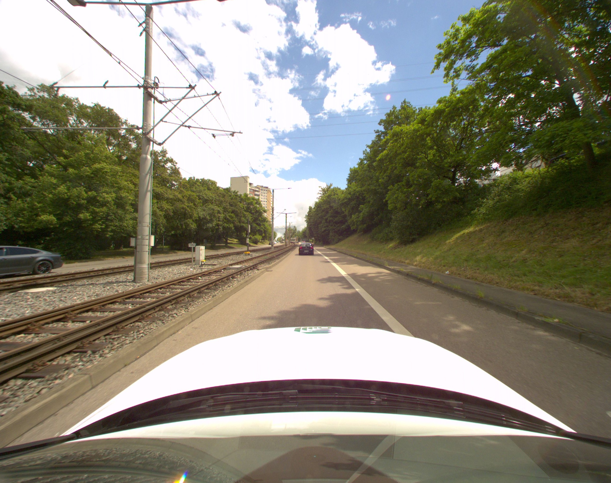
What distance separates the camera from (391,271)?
1133 cm

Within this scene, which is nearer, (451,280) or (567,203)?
(451,280)

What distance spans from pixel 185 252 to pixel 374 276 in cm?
2835

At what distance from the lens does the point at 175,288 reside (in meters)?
7.59

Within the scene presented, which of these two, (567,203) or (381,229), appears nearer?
(567,203)

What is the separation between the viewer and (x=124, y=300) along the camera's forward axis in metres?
5.94

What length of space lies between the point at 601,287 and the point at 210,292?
31.2ft

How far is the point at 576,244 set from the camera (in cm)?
695

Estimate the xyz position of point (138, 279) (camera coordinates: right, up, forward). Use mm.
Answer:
(-6341, -1443, 8439)

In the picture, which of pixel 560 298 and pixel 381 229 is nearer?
pixel 560 298

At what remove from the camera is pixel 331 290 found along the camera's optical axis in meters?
7.17

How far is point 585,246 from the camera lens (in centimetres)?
666

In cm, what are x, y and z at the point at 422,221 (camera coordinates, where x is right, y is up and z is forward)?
(898, 145, 1828)

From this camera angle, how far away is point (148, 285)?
8.13 m

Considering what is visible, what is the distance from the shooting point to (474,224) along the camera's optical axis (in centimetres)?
1365

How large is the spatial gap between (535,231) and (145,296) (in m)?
13.7

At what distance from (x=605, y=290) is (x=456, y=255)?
5930 millimetres

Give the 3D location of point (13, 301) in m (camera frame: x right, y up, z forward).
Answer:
(-7.65, -1.56, 5.91)

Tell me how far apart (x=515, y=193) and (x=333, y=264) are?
10821 millimetres

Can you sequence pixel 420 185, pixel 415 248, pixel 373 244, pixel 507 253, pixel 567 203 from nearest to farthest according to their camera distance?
pixel 507 253
pixel 567 203
pixel 415 248
pixel 420 185
pixel 373 244

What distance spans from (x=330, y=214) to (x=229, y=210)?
96.6ft

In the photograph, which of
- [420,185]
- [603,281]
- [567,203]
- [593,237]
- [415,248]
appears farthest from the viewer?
[420,185]

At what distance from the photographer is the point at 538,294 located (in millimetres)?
5610
